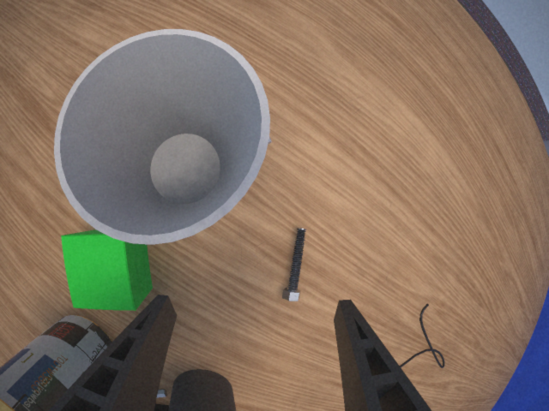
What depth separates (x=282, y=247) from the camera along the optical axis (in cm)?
18.4

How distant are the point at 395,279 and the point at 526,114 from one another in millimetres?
594

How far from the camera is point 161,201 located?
0.478ft

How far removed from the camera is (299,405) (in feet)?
0.609

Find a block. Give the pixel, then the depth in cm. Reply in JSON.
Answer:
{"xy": [105, 271], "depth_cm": 11.2}

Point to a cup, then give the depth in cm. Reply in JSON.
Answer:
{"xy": [161, 136], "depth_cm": 15.2}

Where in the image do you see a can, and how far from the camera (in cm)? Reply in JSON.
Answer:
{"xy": [62, 357], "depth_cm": 8.8}

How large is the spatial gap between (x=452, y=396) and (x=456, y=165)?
40.1 centimetres

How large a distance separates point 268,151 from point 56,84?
0.209 meters

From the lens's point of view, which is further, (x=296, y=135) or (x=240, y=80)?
(x=296, y=135)

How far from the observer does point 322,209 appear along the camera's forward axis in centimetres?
19.2

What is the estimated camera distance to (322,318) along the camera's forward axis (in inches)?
7.53

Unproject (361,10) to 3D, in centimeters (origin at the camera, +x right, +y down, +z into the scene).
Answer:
(10.4, -23.2, 21.2)

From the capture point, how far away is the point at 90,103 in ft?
0.246

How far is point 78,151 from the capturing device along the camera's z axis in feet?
0.244

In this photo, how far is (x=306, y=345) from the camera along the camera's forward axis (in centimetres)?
18.8

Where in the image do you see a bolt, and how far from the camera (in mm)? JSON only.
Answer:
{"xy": [292, 282], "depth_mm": 176}

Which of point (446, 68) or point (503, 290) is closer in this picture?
point (446, 68)

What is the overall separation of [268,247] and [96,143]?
135 mm

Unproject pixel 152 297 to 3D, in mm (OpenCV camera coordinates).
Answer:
(-92, 70, 159)

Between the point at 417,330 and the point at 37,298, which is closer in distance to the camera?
the point at 37,298
